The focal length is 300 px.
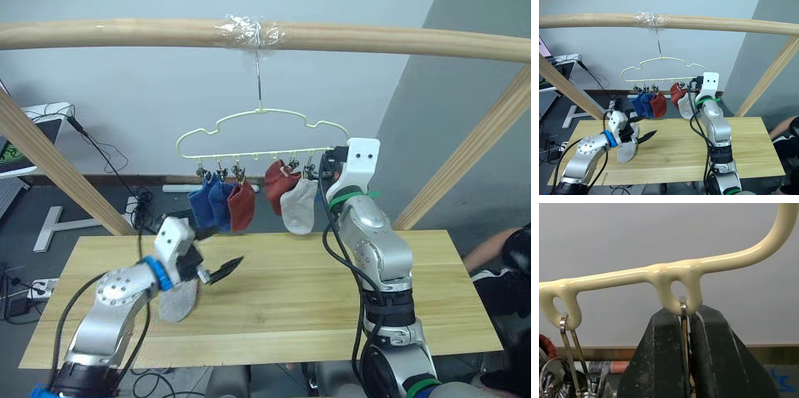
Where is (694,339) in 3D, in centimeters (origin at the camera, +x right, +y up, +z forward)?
(0.7, -1.1, 8.4)

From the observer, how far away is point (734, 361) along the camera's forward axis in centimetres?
7.0

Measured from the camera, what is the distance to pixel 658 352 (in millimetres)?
71

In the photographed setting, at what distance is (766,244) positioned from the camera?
0.08 metres

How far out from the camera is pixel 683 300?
0.09 meters

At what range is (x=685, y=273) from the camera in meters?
0.09

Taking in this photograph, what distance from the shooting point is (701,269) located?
0.282 ft

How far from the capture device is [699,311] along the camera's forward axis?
3.53 inches

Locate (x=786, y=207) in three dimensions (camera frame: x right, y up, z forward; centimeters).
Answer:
(2.9, 2.3, 7.2)

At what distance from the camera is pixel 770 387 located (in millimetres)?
66

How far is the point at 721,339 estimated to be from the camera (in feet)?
0.25
